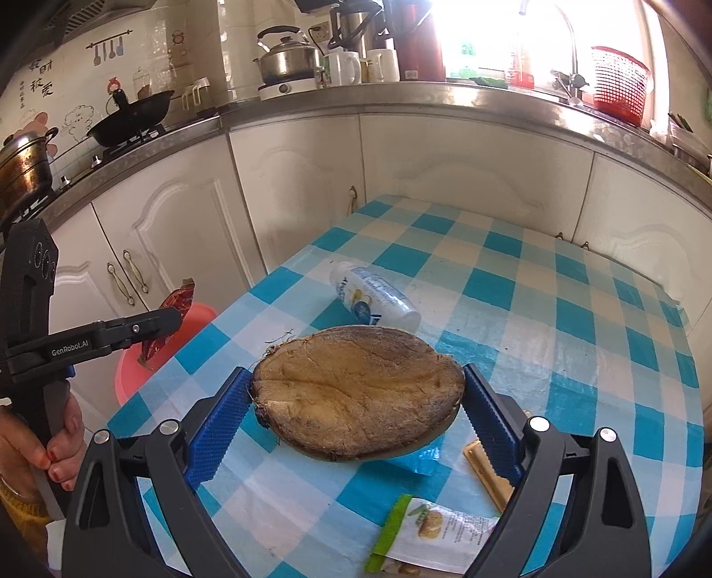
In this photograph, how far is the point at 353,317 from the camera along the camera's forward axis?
0.260 meters

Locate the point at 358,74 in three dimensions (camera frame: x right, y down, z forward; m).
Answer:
(0.001, -0.477, 0.454)

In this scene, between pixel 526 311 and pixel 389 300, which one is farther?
pixel 526 311

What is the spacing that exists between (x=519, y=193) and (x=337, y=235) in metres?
0.299

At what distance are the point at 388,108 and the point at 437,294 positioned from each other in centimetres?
33.2

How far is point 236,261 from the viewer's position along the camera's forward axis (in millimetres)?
797

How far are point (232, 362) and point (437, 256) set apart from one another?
0.263m

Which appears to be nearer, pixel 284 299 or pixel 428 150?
pixel 284 299

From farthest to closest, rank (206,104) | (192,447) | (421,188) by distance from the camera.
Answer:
1. (206,104)
2. (421,188)
3. (192,447)

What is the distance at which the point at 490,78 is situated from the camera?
567 millimetres

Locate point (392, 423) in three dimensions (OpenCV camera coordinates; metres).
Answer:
(0.012, 0.046, 0.089)

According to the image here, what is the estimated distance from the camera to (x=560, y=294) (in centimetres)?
26.3

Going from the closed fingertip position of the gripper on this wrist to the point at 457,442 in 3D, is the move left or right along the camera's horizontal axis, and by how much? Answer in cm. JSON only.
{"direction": "right", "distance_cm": 6.8}

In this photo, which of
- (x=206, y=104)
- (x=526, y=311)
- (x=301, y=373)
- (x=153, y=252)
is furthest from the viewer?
(x=206, y=104)

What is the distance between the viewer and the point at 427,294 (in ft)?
0.915

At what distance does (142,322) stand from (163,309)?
0.85 inches

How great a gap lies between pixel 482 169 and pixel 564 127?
0.525 feet

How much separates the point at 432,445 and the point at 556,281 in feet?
0.863

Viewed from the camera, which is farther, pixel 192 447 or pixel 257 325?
pixel 257 325

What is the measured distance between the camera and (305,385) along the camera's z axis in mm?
103

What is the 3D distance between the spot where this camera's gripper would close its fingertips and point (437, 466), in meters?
0.095

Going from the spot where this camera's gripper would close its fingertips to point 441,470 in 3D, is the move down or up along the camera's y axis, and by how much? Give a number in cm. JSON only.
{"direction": "down", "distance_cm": 7.9}

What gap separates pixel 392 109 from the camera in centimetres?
38.0

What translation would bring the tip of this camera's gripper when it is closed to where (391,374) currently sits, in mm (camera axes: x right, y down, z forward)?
(12, -6, -26)

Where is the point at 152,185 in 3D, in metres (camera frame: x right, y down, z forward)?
(-0.489, -0.261, 0.479)

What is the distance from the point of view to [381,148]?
1.450 feet

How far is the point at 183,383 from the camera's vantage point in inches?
8.11
